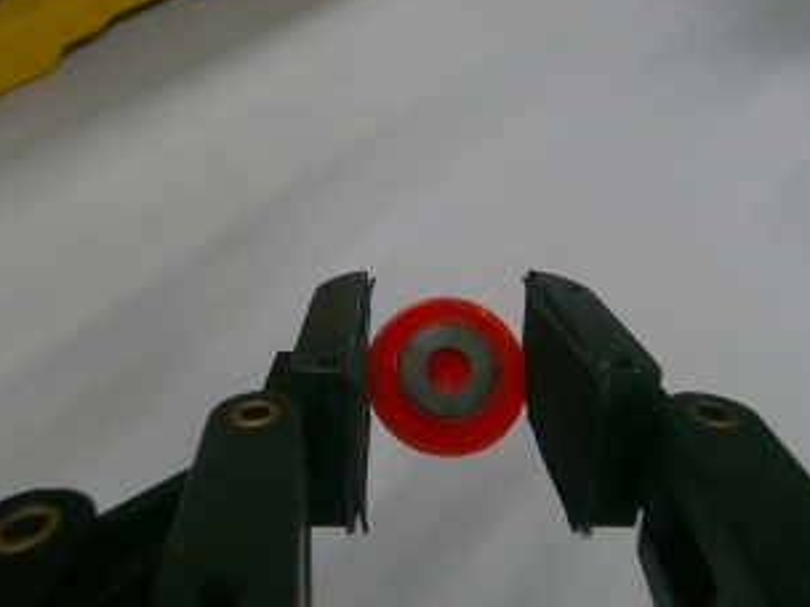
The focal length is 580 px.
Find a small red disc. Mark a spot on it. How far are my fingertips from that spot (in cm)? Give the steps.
Where the fingertips would meet: at (436, 326), depth ≈ 11.4 cm
Small red disc: at (448, 429), depth ≈ 8.9 cm
Ahead = object depth - fingertip depth = 8.9 - 11.4 = -2.5 cm
Right of the fingertips ≈ 0.0 cm
Down from the fingertips ≈ 1.5 cm
Straight-line distance = √(ahead² + right² + down²) = √((-2.5)² + 0.0² + 1.5²) = 2.9 cm
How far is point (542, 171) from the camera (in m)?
0.23
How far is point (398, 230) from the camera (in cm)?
20.8
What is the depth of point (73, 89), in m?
0.23
